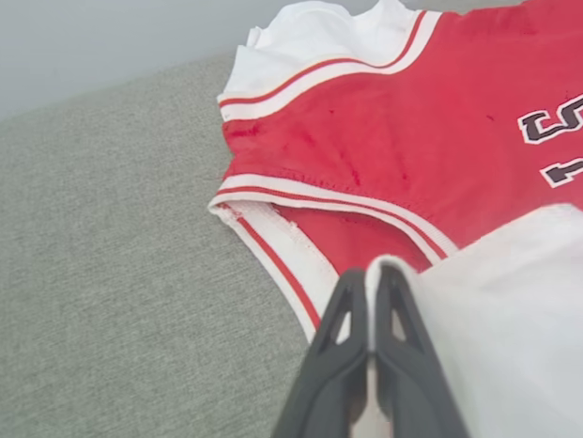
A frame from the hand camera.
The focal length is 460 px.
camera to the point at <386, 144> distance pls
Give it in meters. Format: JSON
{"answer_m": 0.234}
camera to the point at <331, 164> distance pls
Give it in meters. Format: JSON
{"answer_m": 0.235}
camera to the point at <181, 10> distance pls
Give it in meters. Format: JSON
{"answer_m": 0.518}
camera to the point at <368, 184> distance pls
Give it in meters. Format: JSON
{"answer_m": 0.221}
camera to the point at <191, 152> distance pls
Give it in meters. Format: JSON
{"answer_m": 0.275}
